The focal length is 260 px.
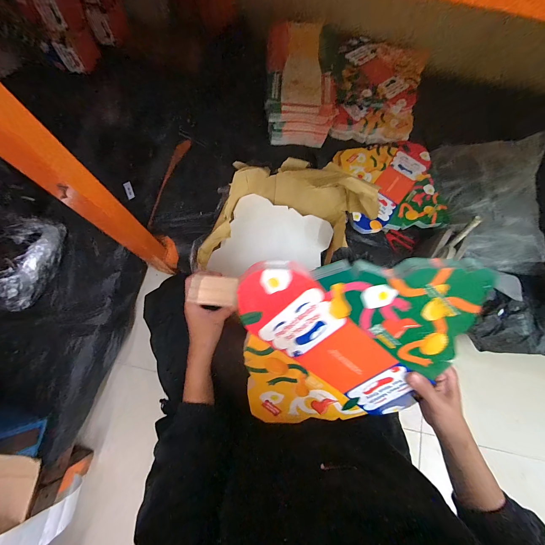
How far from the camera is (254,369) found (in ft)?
1.086

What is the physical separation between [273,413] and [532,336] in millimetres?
691

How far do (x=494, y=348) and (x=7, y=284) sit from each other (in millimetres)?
1183

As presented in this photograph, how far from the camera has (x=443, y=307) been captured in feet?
0.871

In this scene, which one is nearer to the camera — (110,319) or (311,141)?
(110,319)

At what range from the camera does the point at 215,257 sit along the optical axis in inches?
24.24

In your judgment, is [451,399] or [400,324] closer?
[400,324]

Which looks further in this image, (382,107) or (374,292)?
(382,107)

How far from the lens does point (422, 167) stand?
2.364 feet

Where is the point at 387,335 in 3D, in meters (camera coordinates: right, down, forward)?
(0.126, 0.069, 0.289)

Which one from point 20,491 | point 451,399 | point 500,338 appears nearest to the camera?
point 451,399

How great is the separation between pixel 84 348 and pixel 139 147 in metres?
0.569

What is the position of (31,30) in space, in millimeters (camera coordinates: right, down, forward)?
(-669, -673, 730)

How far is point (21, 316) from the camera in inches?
25.37

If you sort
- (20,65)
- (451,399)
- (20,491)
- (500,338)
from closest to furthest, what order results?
(451,399) < (20,491) < (500,338) < (20,65)

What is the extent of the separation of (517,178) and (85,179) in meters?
0.937

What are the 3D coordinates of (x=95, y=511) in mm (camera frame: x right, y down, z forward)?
(-478, 646, 710)

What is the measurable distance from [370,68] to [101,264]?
97.8 centimetres

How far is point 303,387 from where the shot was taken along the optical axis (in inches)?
13.39

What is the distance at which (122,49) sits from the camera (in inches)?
32.61

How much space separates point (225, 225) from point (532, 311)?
2.472ft

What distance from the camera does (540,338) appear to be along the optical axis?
2.092ft

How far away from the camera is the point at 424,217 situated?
0.668m
